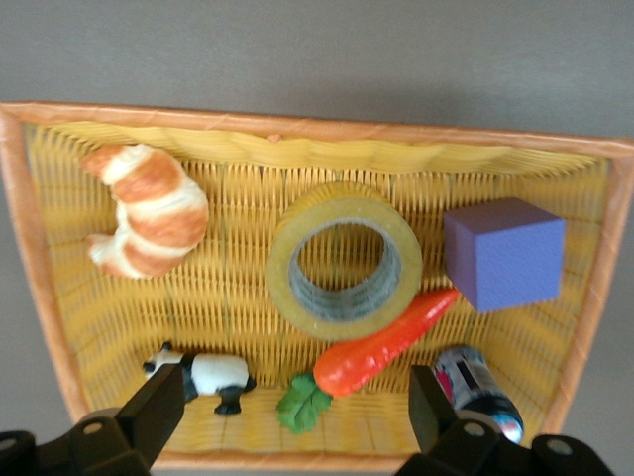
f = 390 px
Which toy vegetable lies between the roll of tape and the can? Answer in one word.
Carrot
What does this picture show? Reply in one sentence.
A yellow woven basket on a grey surface holds a croissant, a roll of tape, a purple block, a toy carrot, a toy panda and a small can, with black gripper fingers at the bottom edge.
i need the depth for the spot at <354, 429>
Reply in plain English.
Close to 34.6 cm.
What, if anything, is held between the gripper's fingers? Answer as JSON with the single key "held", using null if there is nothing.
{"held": null}
I want to know how far the tape seen at <344, 260> is from the camera. Reply in plain English.
Maybe 32.8 cm.
Give me the range from the camera to the spot at <110, 85>. Reply in plain English.
I'd estimate 27.2 cm.
Does the spot at <264, 266> or the spot at <303, 20> sit farther from the camera? Reply in plain English.
The spot at <264, 266> is the more distant one.
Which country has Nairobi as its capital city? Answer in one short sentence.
Nairobi is the capital of Kenya.
